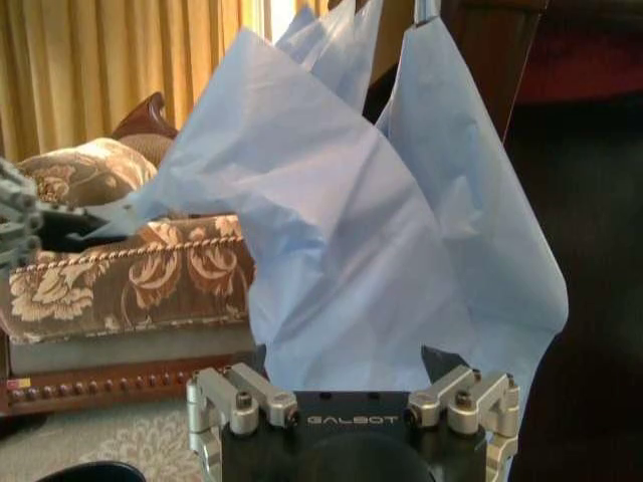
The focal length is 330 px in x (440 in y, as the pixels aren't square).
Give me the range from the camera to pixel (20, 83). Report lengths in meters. Close to 2.099 m.
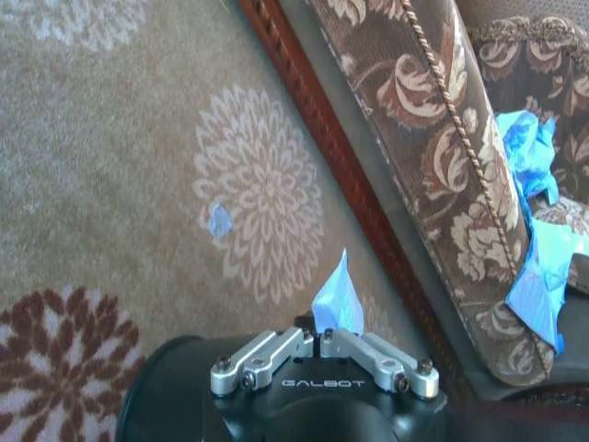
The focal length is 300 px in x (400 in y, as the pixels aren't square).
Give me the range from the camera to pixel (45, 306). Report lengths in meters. Close to 0.427 m.
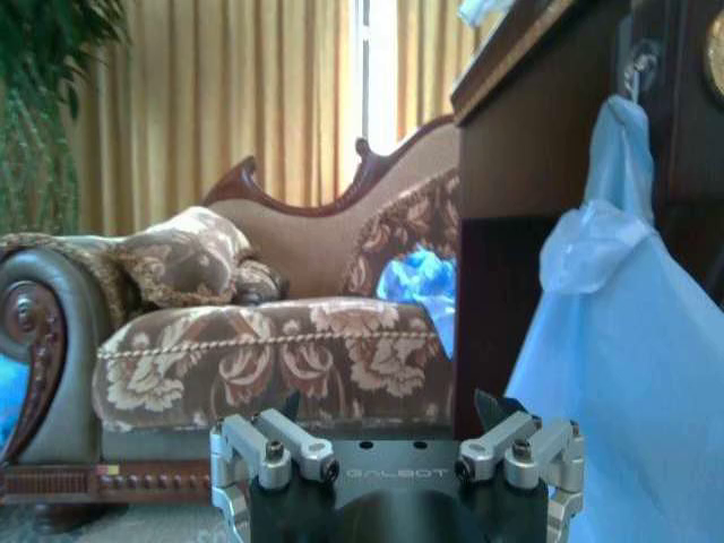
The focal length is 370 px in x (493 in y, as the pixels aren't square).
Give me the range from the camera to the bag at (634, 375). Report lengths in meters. Close to 0.219 m.
